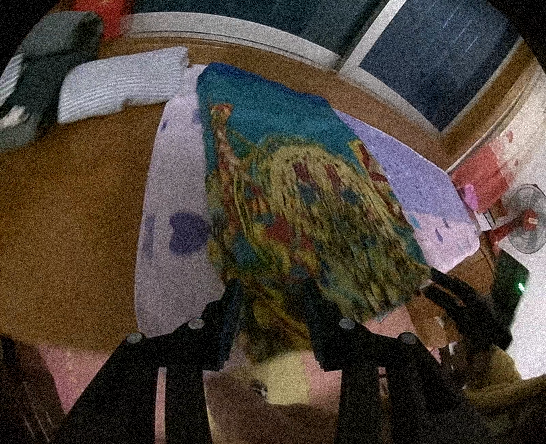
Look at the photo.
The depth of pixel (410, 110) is 55.7 cm.
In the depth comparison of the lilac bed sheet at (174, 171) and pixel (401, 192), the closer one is the lilac bed sheet at (174, 171).
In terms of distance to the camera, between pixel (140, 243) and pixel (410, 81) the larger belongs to pixel (410, 81).
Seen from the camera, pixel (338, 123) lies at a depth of 31.7 cm.
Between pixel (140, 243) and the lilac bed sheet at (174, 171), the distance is 8.6 cm.
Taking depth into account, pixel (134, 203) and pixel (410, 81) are 81.2 cm apart.
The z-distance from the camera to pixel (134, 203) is 17.1 cm.
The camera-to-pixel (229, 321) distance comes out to 8.8 cm.
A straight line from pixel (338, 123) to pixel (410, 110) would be 53.5 cm long.
